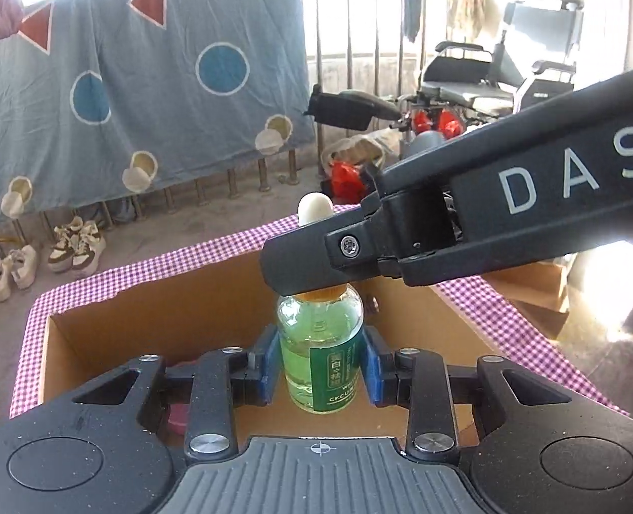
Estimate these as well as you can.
Prompt: How far away from the viewer does the surface at (54, 278) sit? Roughly is fine. Write numbers in words.
Response: one hundred seventeen centimetres

Prompt: Estimate the distance between the camera and the surface at (229, 213). Roughly is fine. Write numbers in words.
Response: one hundred forty-eight centimetres

Prompt: does the surface at (128, 279) sit further than 20 centimetres away from the lens
Response: yes

Prompt: the depth at the surface at (120, 310)? Roughly is fine. Write numbers in words.
Response: twenty-eight centimetres

Prompt: Camera-to-surface at (312, 341) range? Roughly is fine. Write numbers in words.
Response: eleven centimetres

Prompt: How far would I have to move to get from the surface at (312, 341) to the surface at (120, 310) in a straight line? Roughly is fine. Write numbers in words.
Response: twenty-three centimetres

Prompt: How far away does the surface at (197, 320) sit from the point where this was shot? Roughly is fine. Write numbers in words.
Response: thirty-two centimetres

